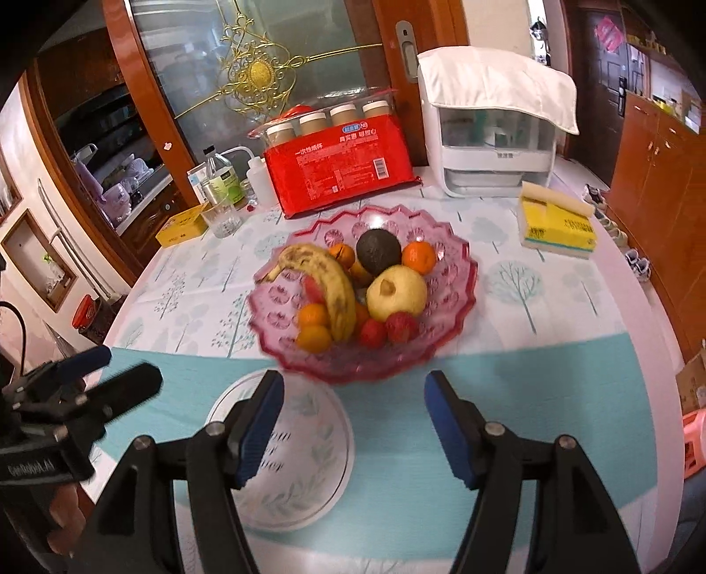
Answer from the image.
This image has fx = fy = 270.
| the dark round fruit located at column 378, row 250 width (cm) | 5 |
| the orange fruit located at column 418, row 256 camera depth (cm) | 32 |
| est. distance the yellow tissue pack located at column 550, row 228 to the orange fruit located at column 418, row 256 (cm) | 23 |
